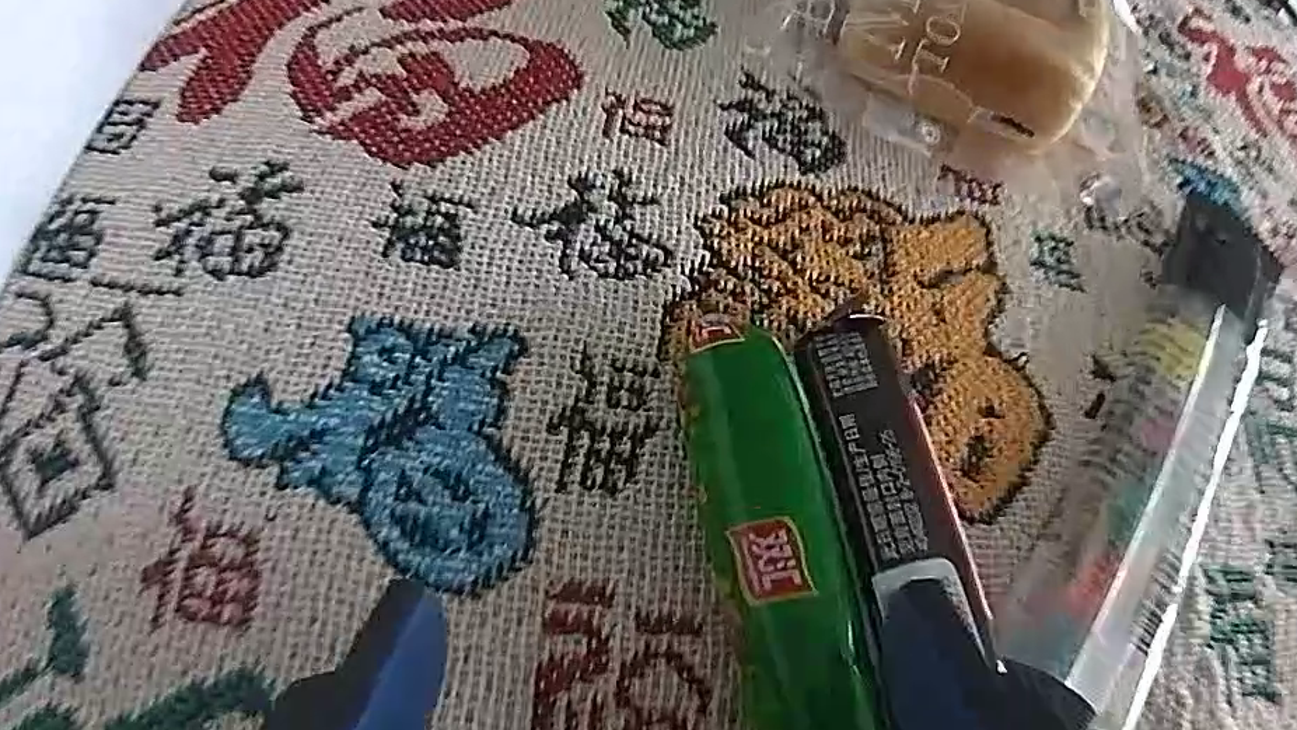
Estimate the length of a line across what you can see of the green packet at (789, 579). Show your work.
Real size ~ 2.1 cm
Opposite edges: (724, 595), (852, 565)
Size in the image = sqrt((852 - 724)**2 + (595 - 565)**2) = 131 px
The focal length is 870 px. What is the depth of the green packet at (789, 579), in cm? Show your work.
Distance from the camera = focal length * real size / size in the image = 870 * 2.1 / 131 = 13.9 cm
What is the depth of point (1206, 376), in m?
0.189
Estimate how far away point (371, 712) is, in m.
0.087
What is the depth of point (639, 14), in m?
0.235
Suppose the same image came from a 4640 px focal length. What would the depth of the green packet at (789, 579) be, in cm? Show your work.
Distance from the camera = focal length * real size / size in the image = 4640 * 2.1 / 131 = 74.4 cm
